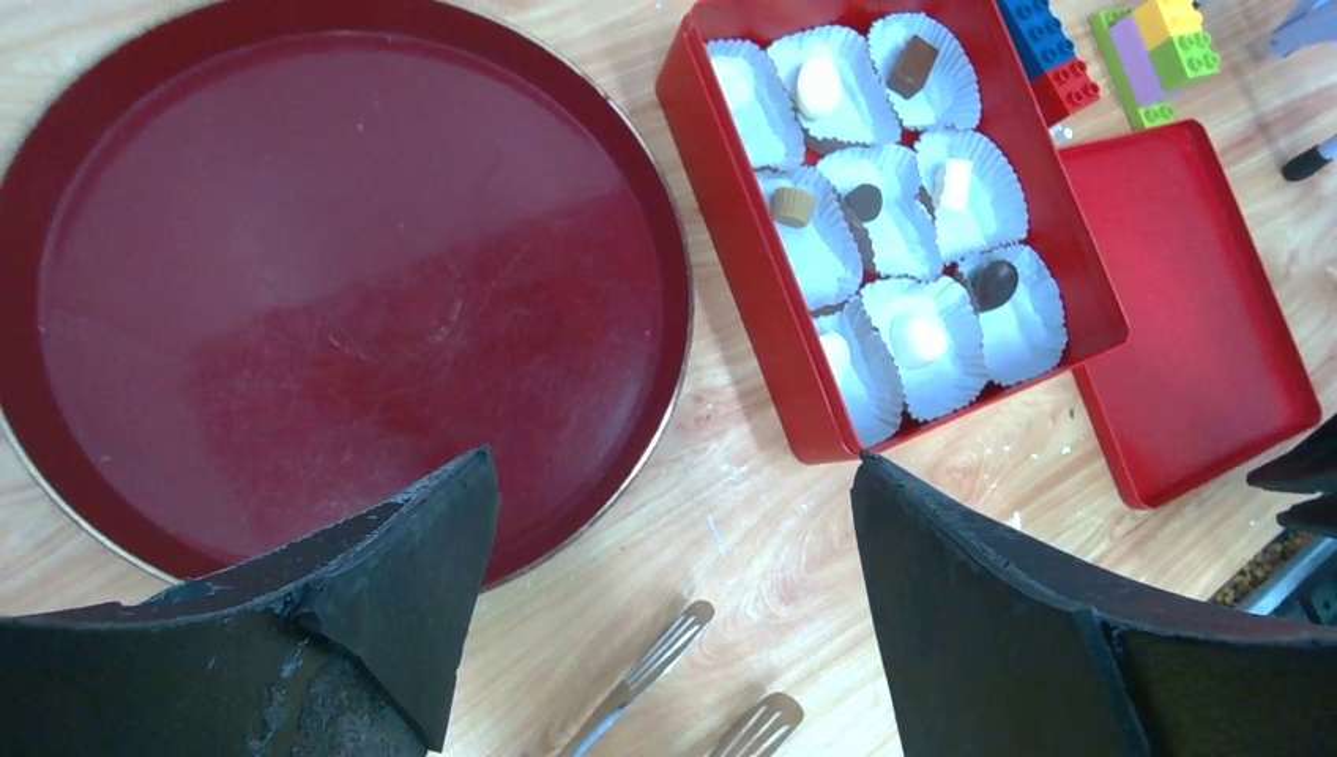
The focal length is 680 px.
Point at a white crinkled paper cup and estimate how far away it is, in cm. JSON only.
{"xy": [945, 379], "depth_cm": 39.1}
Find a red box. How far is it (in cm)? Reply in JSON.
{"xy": [773, 327], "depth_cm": 35.7}
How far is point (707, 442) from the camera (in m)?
0.371
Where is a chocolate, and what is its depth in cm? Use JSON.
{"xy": [916, 59], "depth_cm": 43.5}
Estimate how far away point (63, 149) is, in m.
0.294
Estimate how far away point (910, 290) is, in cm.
39.9
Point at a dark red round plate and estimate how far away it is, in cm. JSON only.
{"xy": [346, 276], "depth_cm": 33.0}
